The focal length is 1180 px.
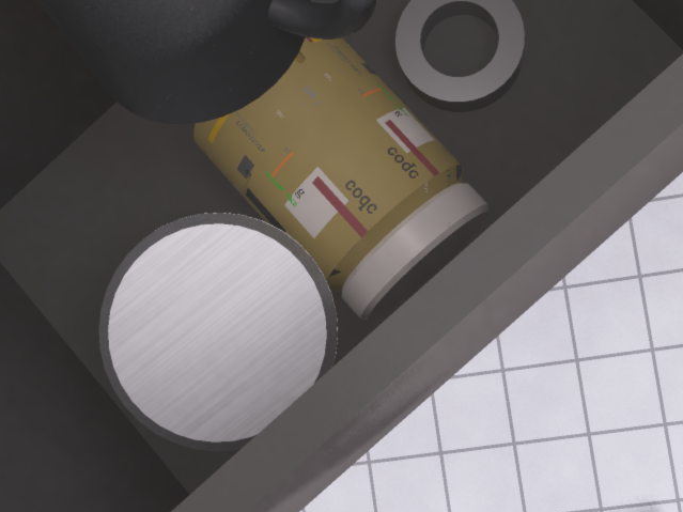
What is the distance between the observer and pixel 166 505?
1.522 feet

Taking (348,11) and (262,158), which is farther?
(262,158)

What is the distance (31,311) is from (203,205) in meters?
0.087

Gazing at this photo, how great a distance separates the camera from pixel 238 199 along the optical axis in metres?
0.511

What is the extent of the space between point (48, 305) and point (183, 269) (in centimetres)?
12.8

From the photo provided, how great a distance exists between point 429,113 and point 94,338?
174 mm

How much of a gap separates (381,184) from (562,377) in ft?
0.398

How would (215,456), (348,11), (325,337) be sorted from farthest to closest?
(215,456) → (325,337) → (348,11)

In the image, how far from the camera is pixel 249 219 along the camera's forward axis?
1.373 feet

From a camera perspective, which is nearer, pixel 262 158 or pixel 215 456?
pixel 262 158

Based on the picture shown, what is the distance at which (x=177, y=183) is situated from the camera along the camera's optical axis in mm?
515

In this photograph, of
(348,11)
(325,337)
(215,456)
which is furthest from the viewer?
(215,456)

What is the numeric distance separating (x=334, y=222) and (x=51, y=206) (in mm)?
155

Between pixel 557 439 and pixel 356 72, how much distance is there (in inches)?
6.68

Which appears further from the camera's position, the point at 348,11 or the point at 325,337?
the point at 325,337

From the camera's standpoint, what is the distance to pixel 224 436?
1.364ft

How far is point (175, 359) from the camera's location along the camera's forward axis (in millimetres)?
415

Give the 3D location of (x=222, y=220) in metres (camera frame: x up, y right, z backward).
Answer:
(0.012, -0.042, -0.416)

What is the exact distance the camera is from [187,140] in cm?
51.7

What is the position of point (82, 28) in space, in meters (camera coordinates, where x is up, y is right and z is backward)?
(0.062, -0.070, -0.319)

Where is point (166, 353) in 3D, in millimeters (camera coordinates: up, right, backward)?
(-34, -62, -415)

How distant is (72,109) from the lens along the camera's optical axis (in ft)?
1.634

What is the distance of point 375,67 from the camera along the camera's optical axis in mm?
508
